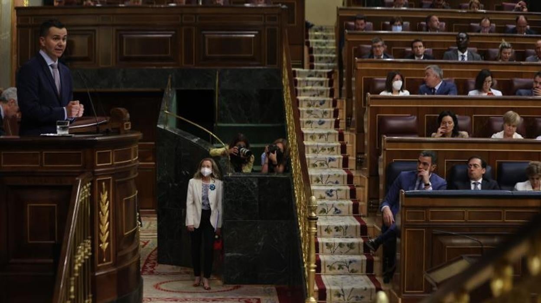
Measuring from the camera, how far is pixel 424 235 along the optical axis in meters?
4.89

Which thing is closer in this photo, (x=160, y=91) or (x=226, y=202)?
(x=226, y=202)

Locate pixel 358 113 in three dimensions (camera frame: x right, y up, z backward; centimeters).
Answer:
(85, 37, -729)

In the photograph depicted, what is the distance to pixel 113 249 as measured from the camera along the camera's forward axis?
416 centimetres

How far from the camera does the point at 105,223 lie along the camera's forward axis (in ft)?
13.4

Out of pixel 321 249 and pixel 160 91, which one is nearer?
pixel 321 249

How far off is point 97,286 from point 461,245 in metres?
2.29

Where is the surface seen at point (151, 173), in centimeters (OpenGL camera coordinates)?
(-162, -30, -1027)

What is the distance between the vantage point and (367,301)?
550cm

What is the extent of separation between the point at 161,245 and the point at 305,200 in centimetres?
243

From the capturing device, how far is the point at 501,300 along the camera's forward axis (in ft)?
5.24

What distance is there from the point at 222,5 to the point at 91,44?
1.67 meters

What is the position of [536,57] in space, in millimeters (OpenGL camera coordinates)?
(3019, 1065, -8547)

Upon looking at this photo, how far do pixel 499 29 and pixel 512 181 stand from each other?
506 centimetres

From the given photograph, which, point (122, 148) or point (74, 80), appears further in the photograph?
point (74, 80)

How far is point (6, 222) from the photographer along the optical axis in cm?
384

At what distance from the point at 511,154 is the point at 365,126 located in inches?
51.6

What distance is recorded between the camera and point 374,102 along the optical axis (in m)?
6.52

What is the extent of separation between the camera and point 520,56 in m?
9.26

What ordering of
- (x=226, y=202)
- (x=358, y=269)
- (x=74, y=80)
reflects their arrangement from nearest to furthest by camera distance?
(x=358, y=269), (x=226, y=202), (x=74, y=80)

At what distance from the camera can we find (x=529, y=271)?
1.55 m

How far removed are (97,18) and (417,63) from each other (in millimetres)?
4031

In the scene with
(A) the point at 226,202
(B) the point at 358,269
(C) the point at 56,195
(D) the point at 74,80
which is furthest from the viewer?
(D) the point at 74,80
